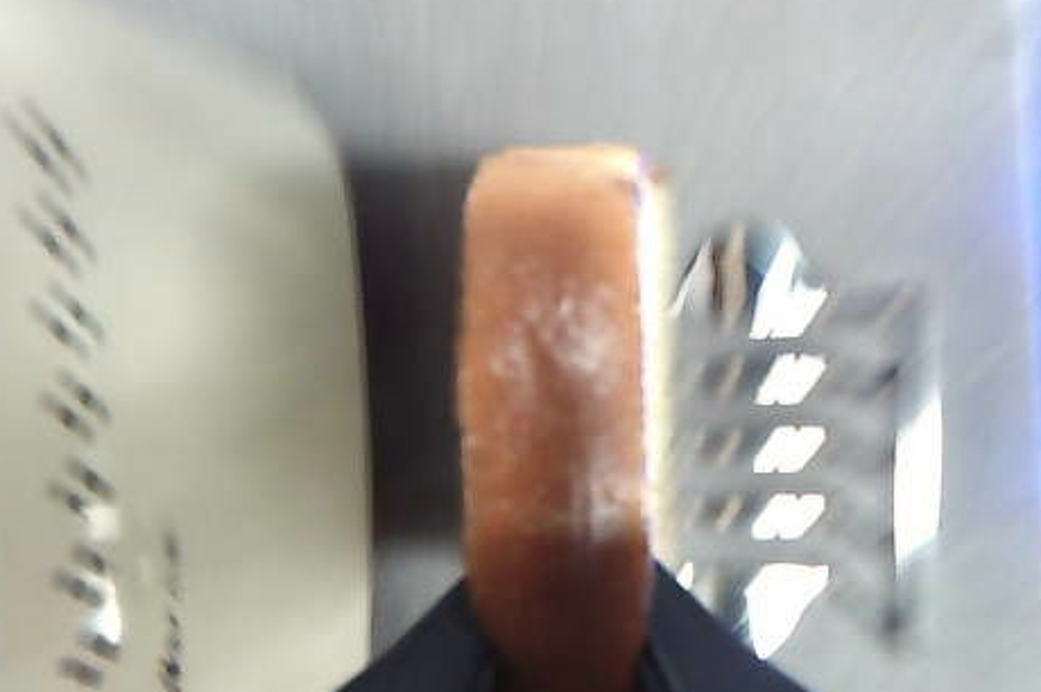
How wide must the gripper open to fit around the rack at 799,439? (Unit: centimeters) 7.2 cm.
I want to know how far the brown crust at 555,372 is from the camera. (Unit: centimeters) 9.2 cm.
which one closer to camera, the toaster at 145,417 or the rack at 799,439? The toaster.
